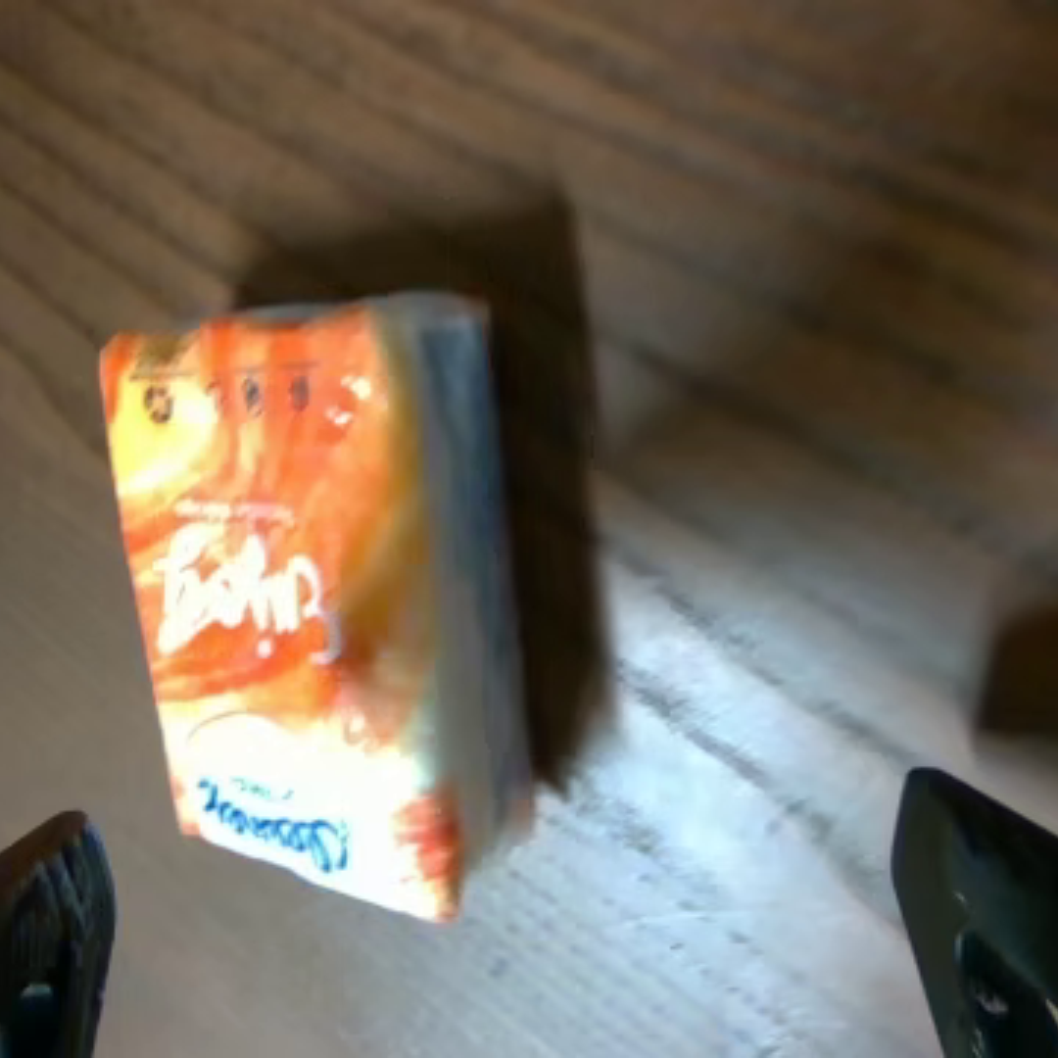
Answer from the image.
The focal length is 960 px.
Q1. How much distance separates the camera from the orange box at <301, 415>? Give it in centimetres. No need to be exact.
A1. 10

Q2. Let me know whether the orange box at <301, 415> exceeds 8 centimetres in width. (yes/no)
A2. No

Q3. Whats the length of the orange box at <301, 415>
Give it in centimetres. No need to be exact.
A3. 7

